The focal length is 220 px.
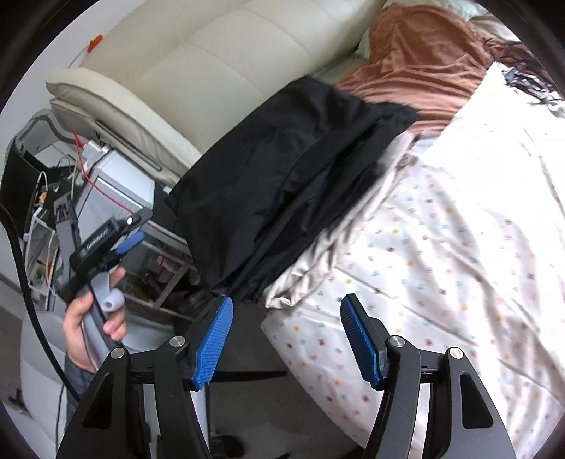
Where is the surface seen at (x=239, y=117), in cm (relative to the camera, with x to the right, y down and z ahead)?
(-13.0, -35.4, 53.2)

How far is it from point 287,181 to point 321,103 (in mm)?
160

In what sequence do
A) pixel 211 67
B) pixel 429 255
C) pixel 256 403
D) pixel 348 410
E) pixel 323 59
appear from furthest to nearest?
pixel 256 403
pixel 323 59
pixel 211 67
pixel 429 255
pixel 348 410

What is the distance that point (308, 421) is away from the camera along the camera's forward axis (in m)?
0.559

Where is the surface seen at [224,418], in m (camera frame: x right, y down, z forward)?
(-0.266, 0.777, 0.694)

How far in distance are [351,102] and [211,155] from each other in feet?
0.776

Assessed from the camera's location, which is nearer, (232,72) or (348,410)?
(348,410)

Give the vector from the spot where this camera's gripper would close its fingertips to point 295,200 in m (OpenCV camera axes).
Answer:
(0.009, -0.076, 0.070)

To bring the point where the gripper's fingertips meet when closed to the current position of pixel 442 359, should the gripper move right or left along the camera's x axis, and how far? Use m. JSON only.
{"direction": "right", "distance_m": 0.061}

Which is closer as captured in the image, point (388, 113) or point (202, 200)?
point (388, 113)

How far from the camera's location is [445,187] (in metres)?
0.208

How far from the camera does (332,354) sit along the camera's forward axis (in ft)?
0.649

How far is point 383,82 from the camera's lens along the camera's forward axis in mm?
382

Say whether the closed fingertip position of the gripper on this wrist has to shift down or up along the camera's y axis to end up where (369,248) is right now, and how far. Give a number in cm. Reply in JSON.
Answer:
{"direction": "up", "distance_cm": 2.9}

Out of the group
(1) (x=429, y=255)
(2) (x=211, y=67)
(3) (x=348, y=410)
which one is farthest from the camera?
(2) (x=211, y=67)

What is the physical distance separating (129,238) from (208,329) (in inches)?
11.10

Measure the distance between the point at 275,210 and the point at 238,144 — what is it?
6.87 inches

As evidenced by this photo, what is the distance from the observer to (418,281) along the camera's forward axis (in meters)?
0.186

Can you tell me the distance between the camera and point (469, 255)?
16.2 cm

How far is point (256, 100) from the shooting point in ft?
1.716

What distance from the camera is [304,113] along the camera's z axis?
27.2cm

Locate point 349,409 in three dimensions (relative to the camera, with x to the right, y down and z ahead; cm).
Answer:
(6.3, 16.4, 16.0)

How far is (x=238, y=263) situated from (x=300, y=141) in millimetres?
158

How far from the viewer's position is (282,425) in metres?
0.585

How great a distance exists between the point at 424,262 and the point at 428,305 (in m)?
0.046

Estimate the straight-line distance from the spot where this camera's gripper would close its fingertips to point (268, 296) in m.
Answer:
0.099

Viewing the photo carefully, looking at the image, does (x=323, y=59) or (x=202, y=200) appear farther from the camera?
(x=323, y=59)
